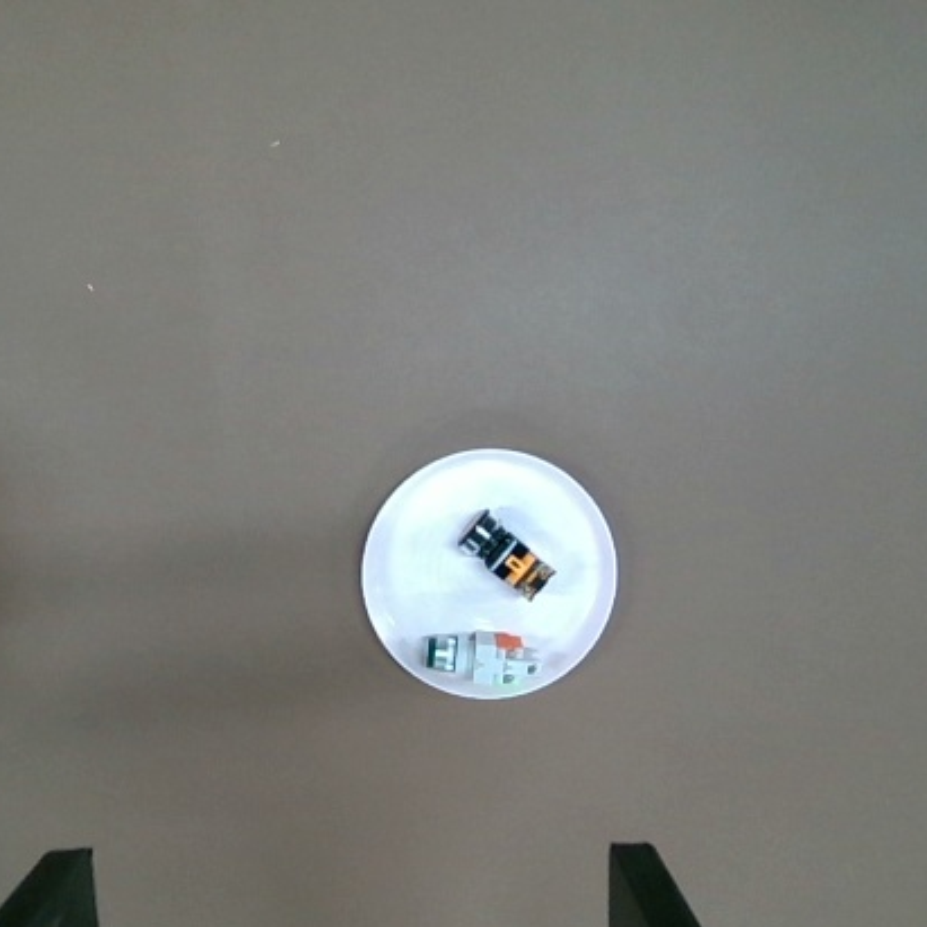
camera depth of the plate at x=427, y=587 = 65 cm
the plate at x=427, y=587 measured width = 19 cm
